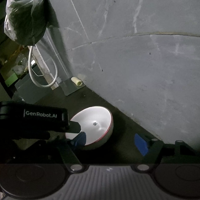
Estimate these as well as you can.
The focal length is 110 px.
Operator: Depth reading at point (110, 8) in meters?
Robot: 0.085
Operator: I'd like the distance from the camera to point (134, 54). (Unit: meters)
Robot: 0.104
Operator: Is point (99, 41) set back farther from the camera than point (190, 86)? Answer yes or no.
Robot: Yes
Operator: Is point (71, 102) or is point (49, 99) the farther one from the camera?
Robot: point (49, 99)
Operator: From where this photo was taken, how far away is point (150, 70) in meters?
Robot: 0.096
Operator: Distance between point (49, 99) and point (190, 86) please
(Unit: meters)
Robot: 0.473
